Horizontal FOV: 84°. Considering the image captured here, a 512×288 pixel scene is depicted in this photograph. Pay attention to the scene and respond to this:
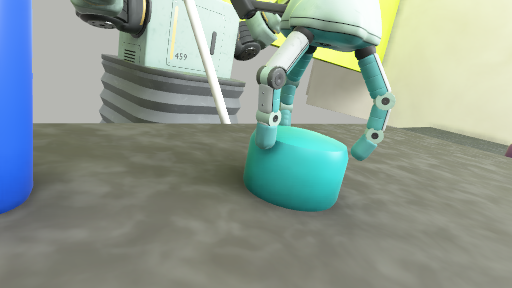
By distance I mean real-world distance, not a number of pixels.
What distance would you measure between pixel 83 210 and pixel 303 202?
177 mm

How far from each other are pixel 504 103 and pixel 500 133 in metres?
0.170

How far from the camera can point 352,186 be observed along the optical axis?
36.3 centimetres

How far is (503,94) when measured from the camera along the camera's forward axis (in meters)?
1.614

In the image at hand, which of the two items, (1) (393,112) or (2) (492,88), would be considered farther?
(1) (393,112)

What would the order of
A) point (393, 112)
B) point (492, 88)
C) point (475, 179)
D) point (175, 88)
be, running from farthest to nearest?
point (393, 112)
point (492, 88)
point (175, 88)
point (475, 179)

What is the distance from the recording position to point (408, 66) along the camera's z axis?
194.3 centimetres

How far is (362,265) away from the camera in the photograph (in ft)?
0.663

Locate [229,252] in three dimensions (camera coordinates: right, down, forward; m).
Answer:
(-0.017, 0.072, 0.188)

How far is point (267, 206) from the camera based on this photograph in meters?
0.263

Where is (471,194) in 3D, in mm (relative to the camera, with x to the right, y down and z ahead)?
(326, 76, 431)

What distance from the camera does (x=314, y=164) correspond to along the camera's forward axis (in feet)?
0.832

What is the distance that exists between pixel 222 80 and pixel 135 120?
0.236 meters

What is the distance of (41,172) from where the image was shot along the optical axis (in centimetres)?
24.5

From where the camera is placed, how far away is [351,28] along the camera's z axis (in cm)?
23.0

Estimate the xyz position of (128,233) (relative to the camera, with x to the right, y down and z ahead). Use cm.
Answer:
(-8.4, 5.9, 18.7)

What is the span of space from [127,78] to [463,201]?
0.730m

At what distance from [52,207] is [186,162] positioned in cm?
14.9

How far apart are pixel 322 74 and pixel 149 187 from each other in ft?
7.635

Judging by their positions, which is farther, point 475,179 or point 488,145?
point 488,145

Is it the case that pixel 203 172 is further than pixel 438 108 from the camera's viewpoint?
No

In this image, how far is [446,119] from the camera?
1808mm

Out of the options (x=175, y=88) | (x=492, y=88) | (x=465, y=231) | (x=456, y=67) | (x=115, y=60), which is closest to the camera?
(x=465, y=231)
